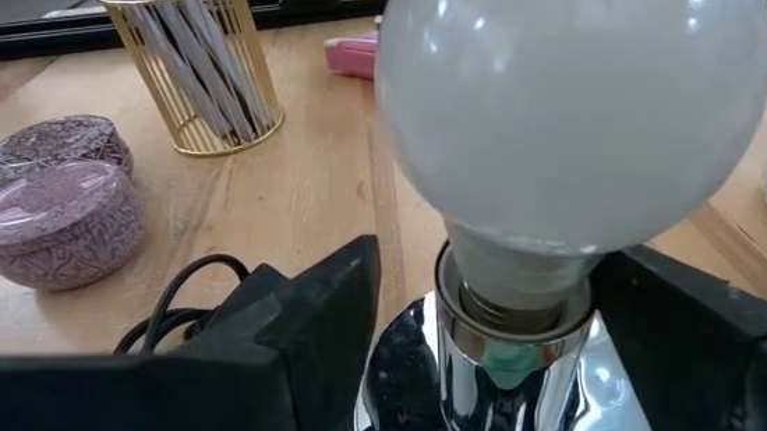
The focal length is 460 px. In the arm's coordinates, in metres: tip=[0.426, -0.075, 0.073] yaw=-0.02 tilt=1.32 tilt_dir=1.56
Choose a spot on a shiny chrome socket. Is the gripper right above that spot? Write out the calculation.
Shiny chrome socket: pixel (523, 371)
Going straight down, the gripper lands at: (487, 429)
Error right in the picture ≈ 0.006 m
Error up in the picture ≈ -0.019 m, after correcting for the viewing angle (in raw pixels, the point is above the landing spot)
Picture right, in the arm's axes = (cos(yaw), sin(yaw)) = (cos(-0.02), sin(-0.02)) = (1.000, -0.020)
Picture up, in the arm's axes = (-sin(yaw), cos(yaw)) = (0.020, 1.000)
Move = error right × picture right + error up × picture up = 0.006 × (1.000, -0.020) + (-0.019) × (0.020, 1.000) = (0.006, -0.019) m
New position = tip + move = (0.426, -0.075) + (0.006, -0.019) = (0.432, -0.094) m
Distance to move = √(0.006² + (-0.019)²) = 0.01992 m
Lined up (within 0.02 m)? 0.01992 < 0.02, so yes
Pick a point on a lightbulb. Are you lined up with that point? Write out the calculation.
Lightbulb: pixel (572, 98)
Going straight down, the gripper lands at: (487, 429)
Error right in the picture ≈ 0.007 m
Error up in the picture ≈ -0.029 m, after correcting for the viewing angle (in raw pixels, the point is above the landing spot)
Picture right, in the arm's axes = (cos(yaw), sin(yaw)) = (cos(-0.02), sin(-0.02)) = (1.000, -0.020)
Picture up, in the arm's axes = (-sin(yaw), cos(yaw)) = (0.020, 1.000)
Move = error right × picture right + error up × picture up = 0.007 × (1.000, -0.020) + (-0.029) × (0.020, 1.000) = (0.006, -0.029) m
New position = tip + move = (0.426, -0.075) + (0.006, -0.029) = (0.432, -0.104) m
Distance to move = √(0.006² + (-0.029)²) = 0.030 m
Lined up (within 0.02 m)? 0.030 ≥ 0.02, so no
